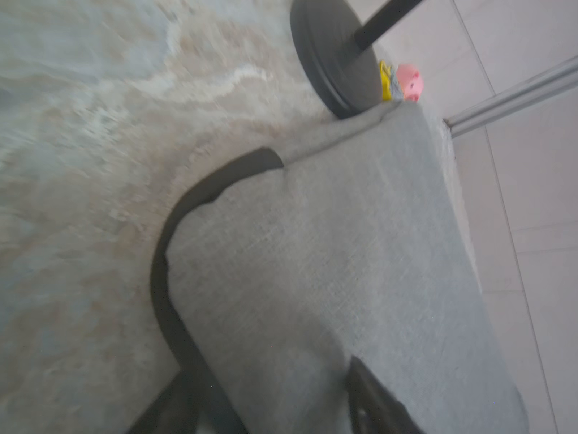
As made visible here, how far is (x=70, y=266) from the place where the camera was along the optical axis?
0.077m

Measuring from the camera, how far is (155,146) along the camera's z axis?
10.4 centimetres

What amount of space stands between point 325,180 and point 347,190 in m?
0.015

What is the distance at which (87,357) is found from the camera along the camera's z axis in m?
0.074

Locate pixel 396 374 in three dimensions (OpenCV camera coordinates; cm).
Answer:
(5.4, 7.5, 12.3)

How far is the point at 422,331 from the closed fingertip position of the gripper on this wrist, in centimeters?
9.8

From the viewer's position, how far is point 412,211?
174 millimetres

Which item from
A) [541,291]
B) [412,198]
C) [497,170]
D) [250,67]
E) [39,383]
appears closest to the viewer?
[39,383]

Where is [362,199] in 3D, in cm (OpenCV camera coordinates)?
(4.1, -0.9, 14.1)

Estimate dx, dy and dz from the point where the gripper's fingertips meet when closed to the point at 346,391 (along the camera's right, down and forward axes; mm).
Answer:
(27, 11, 1)

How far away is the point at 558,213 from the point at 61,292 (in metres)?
0.610

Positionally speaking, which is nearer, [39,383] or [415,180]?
[39,383]

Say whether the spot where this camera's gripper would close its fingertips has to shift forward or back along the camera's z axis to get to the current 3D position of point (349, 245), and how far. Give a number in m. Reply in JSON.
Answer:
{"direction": "forward", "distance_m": 0.029}

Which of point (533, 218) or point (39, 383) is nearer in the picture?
point (39, 383)

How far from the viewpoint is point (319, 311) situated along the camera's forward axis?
10.4 centimetres

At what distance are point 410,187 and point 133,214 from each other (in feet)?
0.575

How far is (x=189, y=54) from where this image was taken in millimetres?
127

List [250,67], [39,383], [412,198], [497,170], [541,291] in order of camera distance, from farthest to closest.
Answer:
[497,170] → [541,291] → [412,198] → [250,67] → [39,383]

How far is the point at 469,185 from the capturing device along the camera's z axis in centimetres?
50.3

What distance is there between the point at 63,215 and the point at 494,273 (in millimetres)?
594

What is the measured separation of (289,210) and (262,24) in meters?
0.139

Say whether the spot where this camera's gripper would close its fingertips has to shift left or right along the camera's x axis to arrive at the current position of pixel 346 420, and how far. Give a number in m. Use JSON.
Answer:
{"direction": "right", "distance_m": 0.028}

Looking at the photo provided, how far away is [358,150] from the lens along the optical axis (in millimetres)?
159

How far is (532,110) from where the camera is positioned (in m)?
0.451

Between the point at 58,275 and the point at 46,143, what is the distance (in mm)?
43

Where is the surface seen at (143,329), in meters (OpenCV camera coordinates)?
(-0.054, 0.039, 0.086)

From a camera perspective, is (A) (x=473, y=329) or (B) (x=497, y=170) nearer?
(A) (x=473, y=329)
